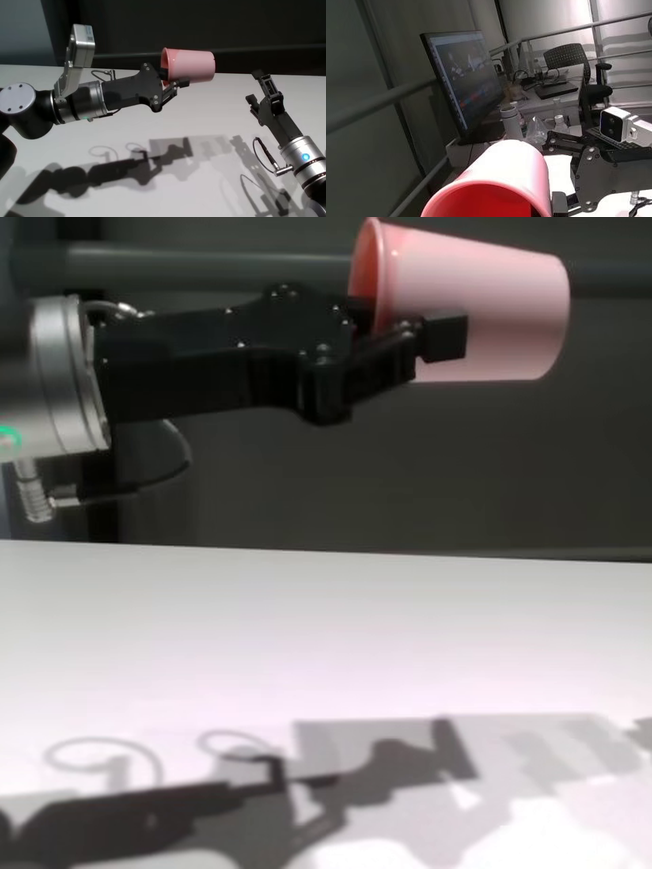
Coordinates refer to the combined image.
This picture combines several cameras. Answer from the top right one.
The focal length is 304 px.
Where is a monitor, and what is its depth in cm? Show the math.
Pixel: (461, 81)
Edge pixels: (450, 32), (483, 117)
Size in pixels = sqrt((483 - 450)^2 + (117 - 32)^2) = 91 px
Actual size: about 37.0 cm
Depth = focal length * actual size / size in pixels = 304 * 37.0 / 91 = 123.6 cm
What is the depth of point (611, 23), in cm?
305.6
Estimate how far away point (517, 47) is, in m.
3.255
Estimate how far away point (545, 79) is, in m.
2.218
